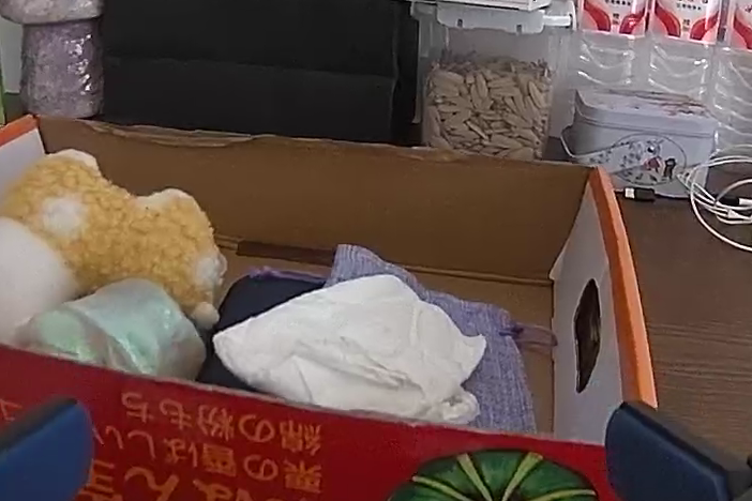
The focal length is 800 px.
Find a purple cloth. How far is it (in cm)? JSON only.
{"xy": [500, 384], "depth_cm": 32.4}
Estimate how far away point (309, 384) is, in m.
0.255
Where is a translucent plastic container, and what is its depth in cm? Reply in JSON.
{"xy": [489, 61], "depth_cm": 58.3}
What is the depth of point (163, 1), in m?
0.630
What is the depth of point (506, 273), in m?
0.423
